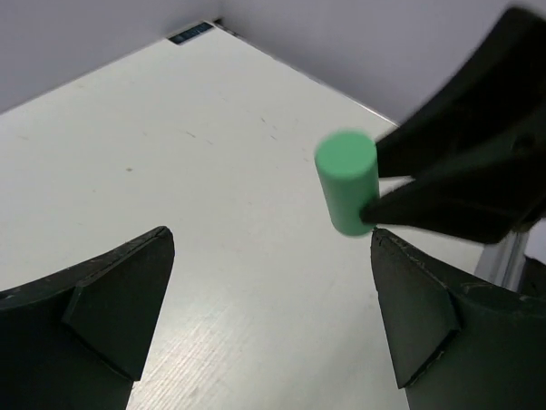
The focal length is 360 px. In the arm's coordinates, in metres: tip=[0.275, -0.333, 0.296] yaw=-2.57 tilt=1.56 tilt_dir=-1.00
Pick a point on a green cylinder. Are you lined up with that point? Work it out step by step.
Green cylinder: at (346, 158)
Going straight down, the gripper lands at: (232, 380)
Gap right in the image: about 0.032 m
Gap up in the image: about 0.034 m
Image right, in the arm's axes = (cos(yaw), sin(yaw)) = (cos(-2.57), sin(-2.57)) = (-0.841, -0.541)
Image up, in the arm's axes = (-sin(yaw), cos(yaw)) = (0.541, -0.841)
Move = gap right * image right + gap up * image up = 0.032 * (-0.841, -0.541) + 0.034 * (0.541, -0.841) = (-0.009, -0.046) m
Goal = tip + move = (0.275, -0.333) + (-0.009, -0.046) = (0.266, -0.379) m
Length of the move = sqrt((-0.009)^2 + (-0.046)^2) = 0.047 m
Lined up (within 0.02 m)? 0.047 >= 0.02, so no
